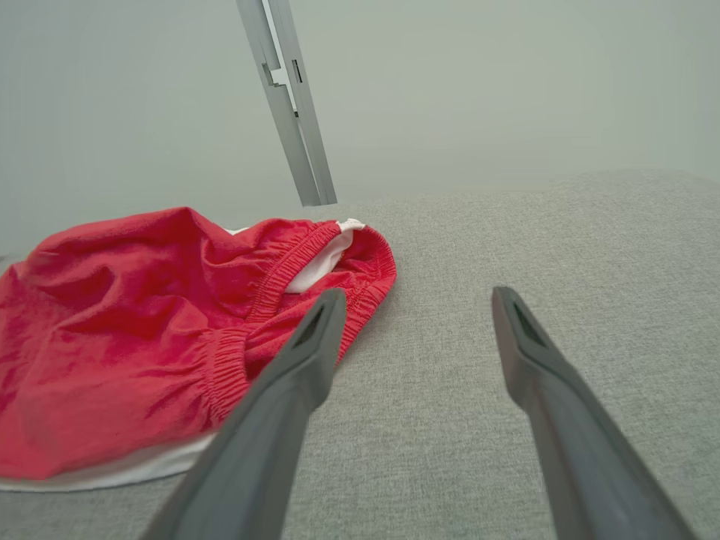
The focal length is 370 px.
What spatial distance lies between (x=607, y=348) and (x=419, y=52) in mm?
568

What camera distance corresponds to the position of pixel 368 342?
234mm

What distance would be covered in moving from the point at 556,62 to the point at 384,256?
0.544m

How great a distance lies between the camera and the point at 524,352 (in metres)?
0.078

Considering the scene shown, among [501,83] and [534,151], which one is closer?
[501,83]

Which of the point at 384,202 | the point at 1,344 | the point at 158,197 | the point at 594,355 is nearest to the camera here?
the point at 594,355

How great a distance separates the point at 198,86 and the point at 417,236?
555 millimetres

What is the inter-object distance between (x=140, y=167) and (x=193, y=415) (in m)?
0.736

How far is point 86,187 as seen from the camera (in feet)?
2.628

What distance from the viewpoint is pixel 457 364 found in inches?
8.17

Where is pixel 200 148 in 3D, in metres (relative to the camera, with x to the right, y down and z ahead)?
(-0.299, -0.230, 0.734)

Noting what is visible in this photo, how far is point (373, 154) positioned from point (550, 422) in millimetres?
679

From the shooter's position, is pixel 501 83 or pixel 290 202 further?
pixel 290 202

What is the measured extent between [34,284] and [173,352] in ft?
0.322

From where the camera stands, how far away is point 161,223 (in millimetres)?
236

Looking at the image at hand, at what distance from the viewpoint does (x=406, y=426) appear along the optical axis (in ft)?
0.607

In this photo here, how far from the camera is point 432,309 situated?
0.247 meters

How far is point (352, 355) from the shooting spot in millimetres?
229

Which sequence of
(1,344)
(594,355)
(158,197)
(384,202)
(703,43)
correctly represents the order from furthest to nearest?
(158,197), (703,43), (384,202), (1,344), (594,355)

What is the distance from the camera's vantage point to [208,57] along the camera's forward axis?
0.642 metres

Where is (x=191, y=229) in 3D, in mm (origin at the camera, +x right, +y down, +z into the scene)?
(-105, -25, 245)

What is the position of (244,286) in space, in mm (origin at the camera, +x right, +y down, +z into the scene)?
(-75, 11, 252)

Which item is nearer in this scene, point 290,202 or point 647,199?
point 647,199
